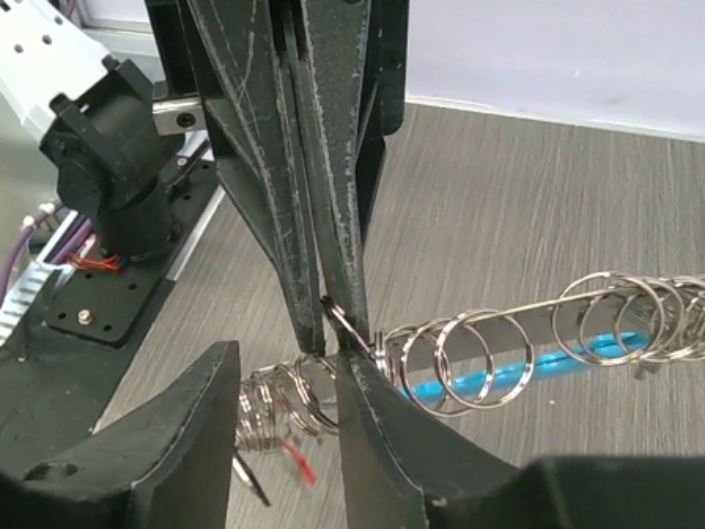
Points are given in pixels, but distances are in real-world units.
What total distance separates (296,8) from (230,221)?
0.387 meters

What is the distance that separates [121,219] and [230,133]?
30.2cm

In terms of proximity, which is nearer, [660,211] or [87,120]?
[87,120]

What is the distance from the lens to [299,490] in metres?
0.371

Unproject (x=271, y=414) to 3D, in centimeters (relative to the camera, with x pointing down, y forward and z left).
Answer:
(4.1, 16.4, 2.2)

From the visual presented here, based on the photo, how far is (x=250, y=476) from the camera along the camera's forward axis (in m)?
0.372

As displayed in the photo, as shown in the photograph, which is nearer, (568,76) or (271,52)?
(271,52)

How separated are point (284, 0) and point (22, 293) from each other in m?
0.419

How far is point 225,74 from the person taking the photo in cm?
13.6

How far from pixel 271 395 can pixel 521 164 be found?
1.449ft

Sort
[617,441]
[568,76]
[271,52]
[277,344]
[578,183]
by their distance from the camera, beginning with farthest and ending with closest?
[568,76], [578,183], [277,344], [617,441], [271,52]

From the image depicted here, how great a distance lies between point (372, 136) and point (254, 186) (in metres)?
0.040

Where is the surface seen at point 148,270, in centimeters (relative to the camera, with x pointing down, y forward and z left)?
(0.4, 47.0, 15.9)

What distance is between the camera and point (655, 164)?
55.0cm

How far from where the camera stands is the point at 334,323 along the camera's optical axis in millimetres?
143

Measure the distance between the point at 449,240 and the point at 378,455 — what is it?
1.397ft

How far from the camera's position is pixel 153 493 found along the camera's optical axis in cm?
6.1

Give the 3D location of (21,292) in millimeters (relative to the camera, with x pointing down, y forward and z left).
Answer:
(22, 469, 264)

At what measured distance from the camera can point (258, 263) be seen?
48.6 cm

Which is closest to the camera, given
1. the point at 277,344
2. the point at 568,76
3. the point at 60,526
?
the point at 60,526

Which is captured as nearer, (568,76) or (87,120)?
(87,120)

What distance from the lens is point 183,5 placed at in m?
0.154

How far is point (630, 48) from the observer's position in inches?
23.34
